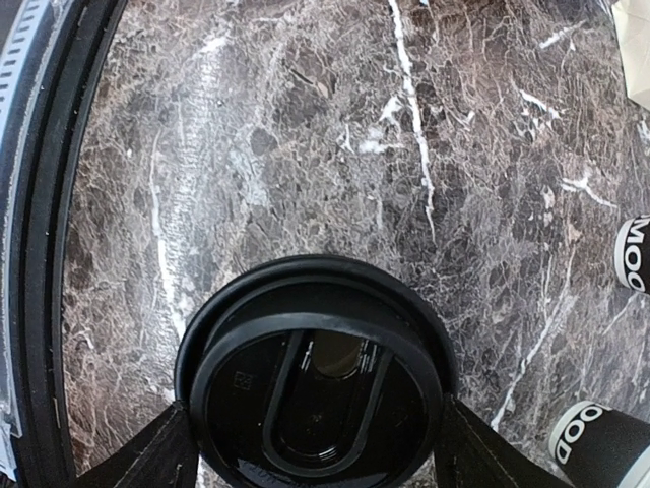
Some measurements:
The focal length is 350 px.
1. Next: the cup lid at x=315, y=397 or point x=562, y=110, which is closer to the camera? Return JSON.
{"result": "cup lid at x=315, y=397"}
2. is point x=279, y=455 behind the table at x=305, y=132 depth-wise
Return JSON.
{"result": false}
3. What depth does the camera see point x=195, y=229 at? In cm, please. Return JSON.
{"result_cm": 20.2}
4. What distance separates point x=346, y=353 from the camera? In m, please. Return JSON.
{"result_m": 0.086}
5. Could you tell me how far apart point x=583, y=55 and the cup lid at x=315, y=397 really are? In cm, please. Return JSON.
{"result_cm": 33.0}
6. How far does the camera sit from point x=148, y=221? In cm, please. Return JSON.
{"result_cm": 20.0}
